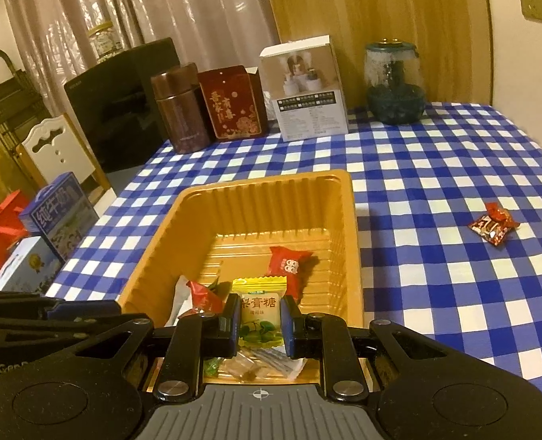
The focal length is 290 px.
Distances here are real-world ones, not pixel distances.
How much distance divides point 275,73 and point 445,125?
35.1 cm

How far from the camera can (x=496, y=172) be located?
362mm

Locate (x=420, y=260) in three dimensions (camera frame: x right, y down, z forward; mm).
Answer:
(157, 41, 284)

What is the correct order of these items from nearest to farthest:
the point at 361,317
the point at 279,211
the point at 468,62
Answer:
1. the point at 361,317
2. the point at 279,211
3. the point at 468,62

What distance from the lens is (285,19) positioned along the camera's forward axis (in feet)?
1.76

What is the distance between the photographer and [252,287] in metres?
0.15

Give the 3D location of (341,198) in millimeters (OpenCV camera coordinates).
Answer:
(71, -22, 297)

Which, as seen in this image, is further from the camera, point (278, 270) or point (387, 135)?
point (387, 135)

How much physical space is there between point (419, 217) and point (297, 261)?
166 millimetres

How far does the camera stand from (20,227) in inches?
32.24

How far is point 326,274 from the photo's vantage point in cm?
30.2

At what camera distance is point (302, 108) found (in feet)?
1.76

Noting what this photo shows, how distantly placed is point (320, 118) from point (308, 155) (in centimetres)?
8.8

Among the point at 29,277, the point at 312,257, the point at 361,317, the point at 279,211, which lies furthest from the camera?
the point at 29,277

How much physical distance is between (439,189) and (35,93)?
2.50 m

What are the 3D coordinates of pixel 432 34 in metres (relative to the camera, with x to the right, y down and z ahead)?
(0.359, -0.412, 0.495)

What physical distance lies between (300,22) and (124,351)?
2.185 feet

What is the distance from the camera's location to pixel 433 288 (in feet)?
0.83

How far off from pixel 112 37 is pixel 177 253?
87.0 centimetres

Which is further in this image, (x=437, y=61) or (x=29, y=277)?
(x=29, y=277)

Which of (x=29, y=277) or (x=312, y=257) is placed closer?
(x=312, y=257)

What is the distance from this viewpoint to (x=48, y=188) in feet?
2.48

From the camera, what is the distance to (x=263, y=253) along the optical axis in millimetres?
351
